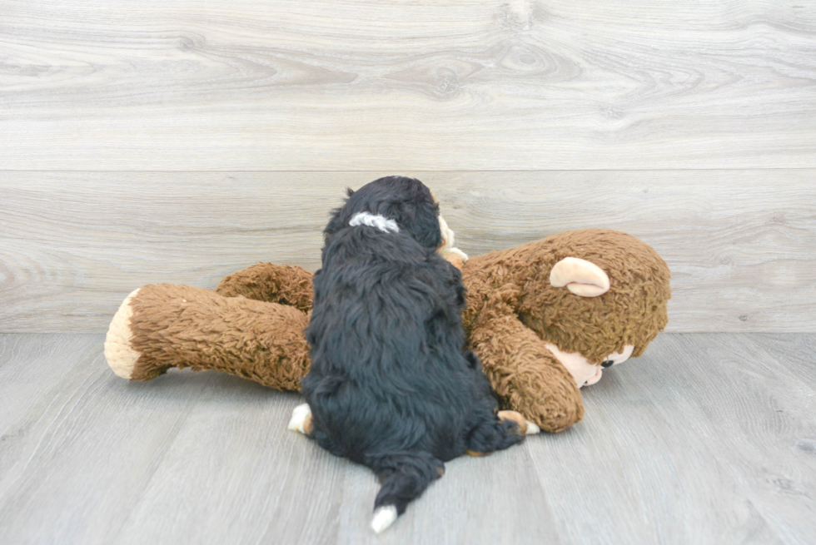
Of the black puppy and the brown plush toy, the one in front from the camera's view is the black puppy.
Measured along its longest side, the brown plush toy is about 59.8cm.
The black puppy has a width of 14.3cm.
